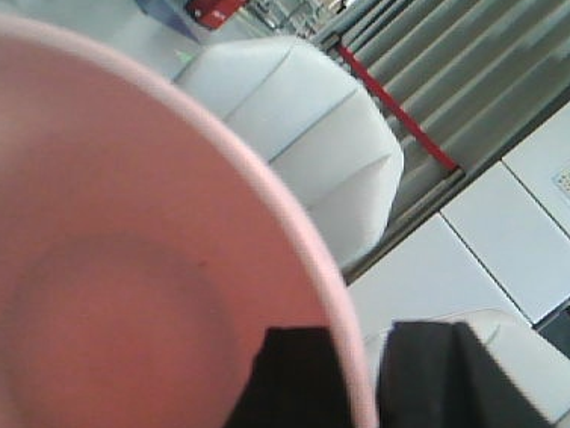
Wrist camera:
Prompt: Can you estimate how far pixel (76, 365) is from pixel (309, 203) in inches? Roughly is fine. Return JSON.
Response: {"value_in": 51}

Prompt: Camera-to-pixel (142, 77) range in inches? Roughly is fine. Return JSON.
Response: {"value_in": 5}

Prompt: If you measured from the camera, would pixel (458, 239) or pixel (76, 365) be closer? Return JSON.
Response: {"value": "pixel (76, 365)"}

